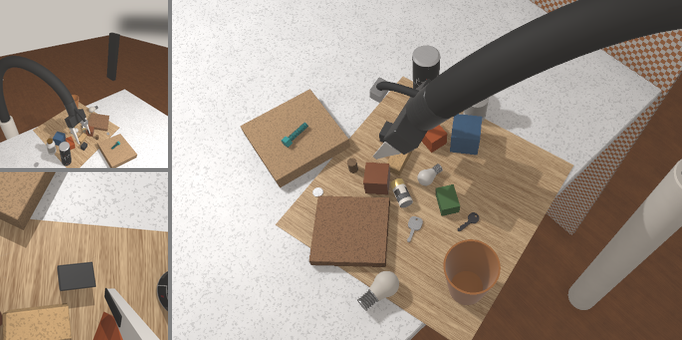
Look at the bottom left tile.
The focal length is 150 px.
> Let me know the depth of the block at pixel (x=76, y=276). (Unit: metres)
0.139 m.
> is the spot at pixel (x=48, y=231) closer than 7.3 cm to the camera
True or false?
False.
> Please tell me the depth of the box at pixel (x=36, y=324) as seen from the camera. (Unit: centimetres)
13.1 cm.
